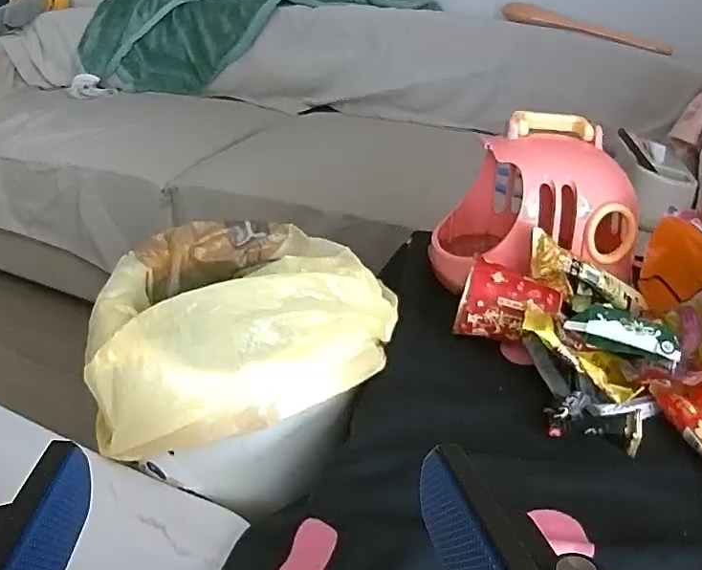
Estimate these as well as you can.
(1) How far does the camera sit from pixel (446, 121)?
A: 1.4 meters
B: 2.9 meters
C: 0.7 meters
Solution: A
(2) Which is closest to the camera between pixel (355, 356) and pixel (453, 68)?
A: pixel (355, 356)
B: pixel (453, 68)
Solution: A
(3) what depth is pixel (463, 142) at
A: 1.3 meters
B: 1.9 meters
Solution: A
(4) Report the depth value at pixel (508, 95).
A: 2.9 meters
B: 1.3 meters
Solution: B
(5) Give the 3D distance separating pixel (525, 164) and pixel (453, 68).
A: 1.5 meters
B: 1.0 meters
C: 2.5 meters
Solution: B
